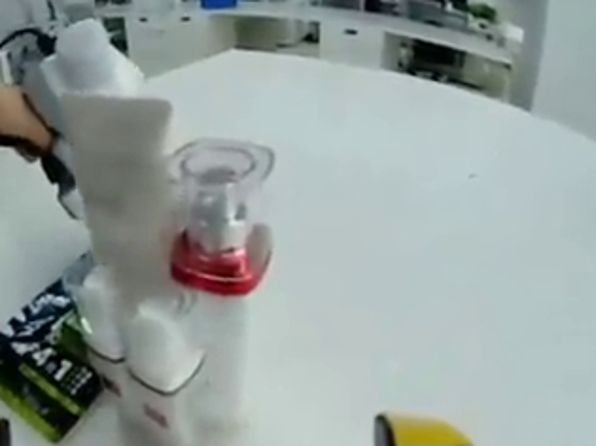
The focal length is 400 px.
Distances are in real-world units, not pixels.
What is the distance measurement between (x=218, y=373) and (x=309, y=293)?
0.504ft

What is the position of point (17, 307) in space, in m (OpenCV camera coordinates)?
(-0.229, 0.070, 0.265)

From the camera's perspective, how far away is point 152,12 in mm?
2593

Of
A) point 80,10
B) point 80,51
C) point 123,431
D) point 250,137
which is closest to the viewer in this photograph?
point 123,431

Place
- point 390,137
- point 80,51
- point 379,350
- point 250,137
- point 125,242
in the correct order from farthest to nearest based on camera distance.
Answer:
1. point 390,137
2. point 250,137
3. point 379,350
4. point 80,51
5. point 125,242

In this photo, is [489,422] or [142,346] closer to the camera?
[142,346]

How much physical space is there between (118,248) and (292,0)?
3.890 meters

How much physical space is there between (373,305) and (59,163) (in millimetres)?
269

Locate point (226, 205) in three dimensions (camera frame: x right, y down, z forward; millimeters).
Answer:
(-26, -7, 143)

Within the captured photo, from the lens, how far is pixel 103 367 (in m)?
0.167

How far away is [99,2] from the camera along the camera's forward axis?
2866 mm

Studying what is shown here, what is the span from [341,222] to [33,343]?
309 millimetres

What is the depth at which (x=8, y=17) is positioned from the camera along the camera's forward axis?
291.5 centimetres

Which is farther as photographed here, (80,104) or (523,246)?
(523,246)

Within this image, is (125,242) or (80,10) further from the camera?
(80,10)

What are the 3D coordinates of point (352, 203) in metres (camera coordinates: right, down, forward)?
(0.062, -0.022, 0.446)

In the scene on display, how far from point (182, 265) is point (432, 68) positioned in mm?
3315

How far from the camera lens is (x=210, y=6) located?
2601 mm

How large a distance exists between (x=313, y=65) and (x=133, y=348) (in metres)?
1.014

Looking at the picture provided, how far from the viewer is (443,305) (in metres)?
0.325

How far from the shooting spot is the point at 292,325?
0.291m

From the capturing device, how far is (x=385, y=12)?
10.963 feet

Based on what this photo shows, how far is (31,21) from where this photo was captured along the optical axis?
3049 mm
